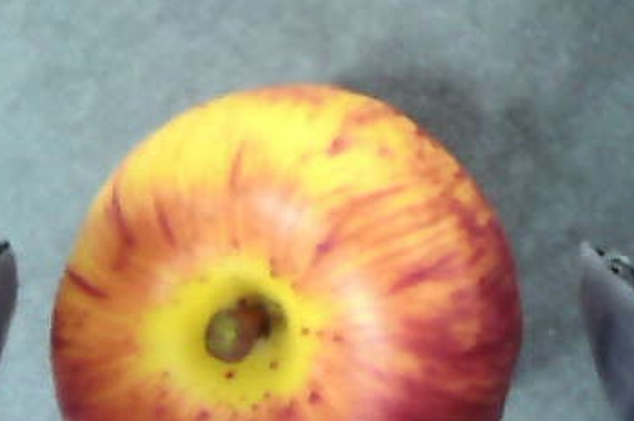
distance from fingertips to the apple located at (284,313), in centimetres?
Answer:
I estimate 2.7 cm.
